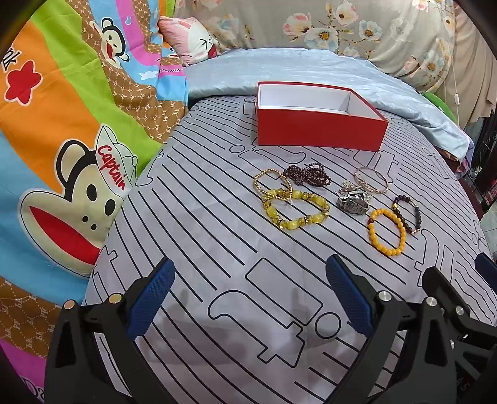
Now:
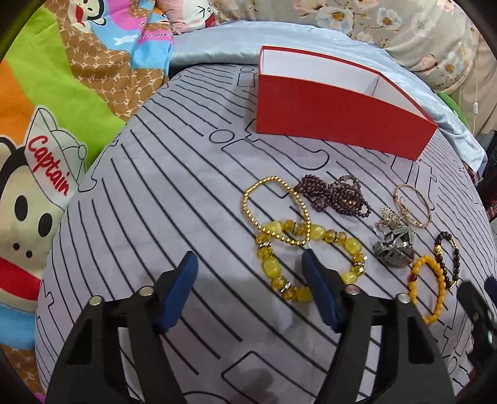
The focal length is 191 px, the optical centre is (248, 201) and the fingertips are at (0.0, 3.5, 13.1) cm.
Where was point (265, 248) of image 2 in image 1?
[267, 202]
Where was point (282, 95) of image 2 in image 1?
[274, 120]
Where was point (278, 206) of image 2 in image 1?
[273, 183]
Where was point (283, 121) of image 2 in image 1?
[276, 137]
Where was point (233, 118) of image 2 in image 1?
[243, 137]
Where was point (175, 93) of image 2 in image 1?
[198, 121]
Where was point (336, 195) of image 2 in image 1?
[308, 174]
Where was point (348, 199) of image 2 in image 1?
[316, 177]
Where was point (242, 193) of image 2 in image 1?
[253, 178]
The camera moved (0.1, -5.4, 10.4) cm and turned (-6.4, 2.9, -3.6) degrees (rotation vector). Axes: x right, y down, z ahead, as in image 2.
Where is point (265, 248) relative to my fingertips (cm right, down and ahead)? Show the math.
In image 1: (267, 202)
Lens distortion: small
With the camera's turn undone = (267, 202) rotated by (6.4, -2.9, 3.6) degrees = (258, 182)
Parallax in y = 182 - 248 = -66 px
Pixels from centre = 182 - 201 = -19 px
Depth = (focal length × move down - pixels from centre × move ahead) / parallax = (191 × (-5.4) - (-19) × 10.4) / (-66) = (-1031.4 - (-197.6)) / (-66) = -833.8 / (-66) = 12.6 cm
Right of the camera = (x - centre x) × depth / focal length = (265 - 248) × 12.6 / 191 = 1.1 cm
Down from the camera = (y - centre y) × depth / focal length = (248 - 201) × 12.6 / 191 = 3.1 cm
From the fingertips = (right, down, depth) - fingertips = (1.1, 3.1, 12.6) - (0.0, 3.5, 13.1) = (1.1, -0.4, -0.5) cm
Would the fingertips close on that exact spot? yes
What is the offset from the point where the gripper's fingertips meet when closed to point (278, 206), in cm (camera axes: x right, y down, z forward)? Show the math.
In image 1: (273, 183)
Lens distortion: small
With the camera's turn undone = (273, 183) rotated by (6.4, -2.9, 3.6) degrees = (265, 163)
Parallax in y = 163 - 206 = -43 px
Pixels from centre = 163 - 201 = -38 px
Depth = (focal length × move down - pixels from centre × move ahead) / parallax = (191 × (-5.4) - (-38) × 10.4) / (-43) = (-1031.4 - (-395.2)) / (-43) = -636.2 / (-43) = 14.8 cm
Right of the camera = (x - centre x) × depth / focal length = (278 - 248) × 14.8 / 191 = 2.3 cm
Down from the camera = (y - centre y) × depth / focal length = (206 - 201) × 14.8 / 191 = 0.4 cm
From the fingertips = (right, down, depth) - fingertips = (2.3, 0.4, 14.8) - (0.0, 3.5, 13.1) = (2.3, -3.1, 1.7) cm
Would the fingertips close on that exact spot? no
